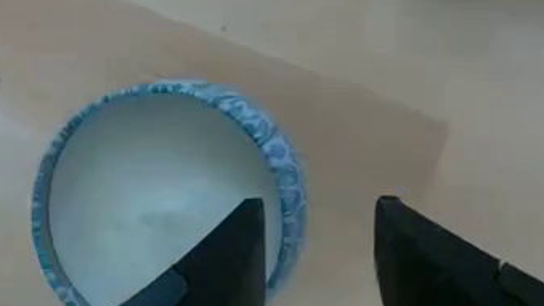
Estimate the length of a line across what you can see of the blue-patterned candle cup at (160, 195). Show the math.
Real size ≈ 6.2 cm
Opposite edges: (32, 217), (300, 173)
Apparent size = √((300 - 32)² + (217 - 173)²) = 272 px
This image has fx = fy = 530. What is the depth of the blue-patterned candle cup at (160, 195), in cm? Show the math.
Distance from the camera = focal length · real size / apparent size = 530 · 6.2 / 272 = 12.1 cm
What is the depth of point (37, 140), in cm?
15.9
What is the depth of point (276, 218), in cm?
12.0
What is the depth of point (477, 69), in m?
0.15
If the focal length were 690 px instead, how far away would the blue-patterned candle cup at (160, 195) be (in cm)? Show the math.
Distance from the camera = focal length · real size / apparent size = 690 · 6.2 / 272 = 15.7 cm
